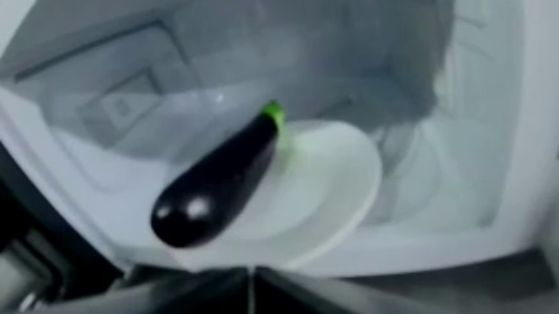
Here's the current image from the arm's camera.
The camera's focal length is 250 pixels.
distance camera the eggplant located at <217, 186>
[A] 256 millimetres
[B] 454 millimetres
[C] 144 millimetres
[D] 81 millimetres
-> C
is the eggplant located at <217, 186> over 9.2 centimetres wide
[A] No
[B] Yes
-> A
